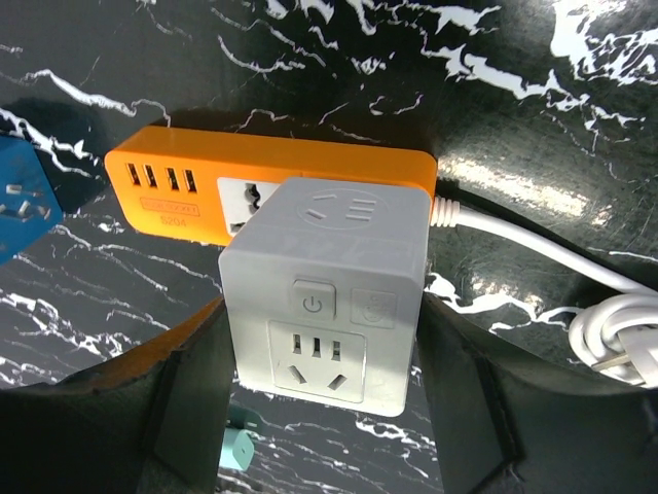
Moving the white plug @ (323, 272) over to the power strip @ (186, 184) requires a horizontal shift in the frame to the left.
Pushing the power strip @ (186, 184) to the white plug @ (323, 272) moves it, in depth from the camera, closer
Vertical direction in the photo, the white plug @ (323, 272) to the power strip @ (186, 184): up.
